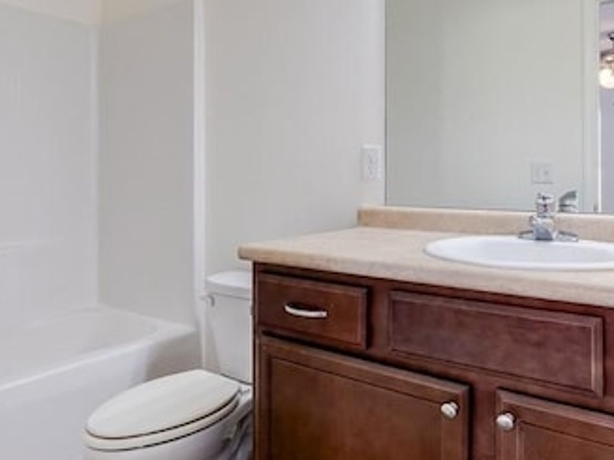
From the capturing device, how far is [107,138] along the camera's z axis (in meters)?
2.63

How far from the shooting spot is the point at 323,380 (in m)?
1.18

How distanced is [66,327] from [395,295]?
204cm

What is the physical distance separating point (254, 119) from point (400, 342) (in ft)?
4.09

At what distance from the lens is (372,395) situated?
1093 mm

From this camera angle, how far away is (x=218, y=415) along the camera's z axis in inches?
60.9

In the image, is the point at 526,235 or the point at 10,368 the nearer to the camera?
the point at 526,235

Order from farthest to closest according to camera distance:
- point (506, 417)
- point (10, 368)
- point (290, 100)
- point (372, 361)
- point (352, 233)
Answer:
1. point (10, 368)
2. point (290, 100)
3. point (352, 233)
4. point (372, 361)
5. point (506, 417)

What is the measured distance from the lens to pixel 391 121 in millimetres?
1677

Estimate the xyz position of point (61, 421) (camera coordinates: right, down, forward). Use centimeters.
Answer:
(-82, 64, 187)

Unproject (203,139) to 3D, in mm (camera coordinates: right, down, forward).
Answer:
(-431, -394, 2205)

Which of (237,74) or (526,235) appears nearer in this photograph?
(526,235)

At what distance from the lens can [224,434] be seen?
1.60 meters

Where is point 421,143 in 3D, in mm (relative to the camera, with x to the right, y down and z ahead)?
(384, -289, 1636)

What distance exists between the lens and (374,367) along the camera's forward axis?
1090 millimetres

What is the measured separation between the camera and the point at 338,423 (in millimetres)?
1158

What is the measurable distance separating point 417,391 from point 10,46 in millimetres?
2351

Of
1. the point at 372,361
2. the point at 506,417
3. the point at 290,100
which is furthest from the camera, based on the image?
the point at 290,100

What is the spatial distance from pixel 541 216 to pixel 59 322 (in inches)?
88.5

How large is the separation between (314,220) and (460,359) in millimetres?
983

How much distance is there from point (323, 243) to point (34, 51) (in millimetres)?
1917

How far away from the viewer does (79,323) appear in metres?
2.61

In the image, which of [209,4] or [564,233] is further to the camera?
[209,4]
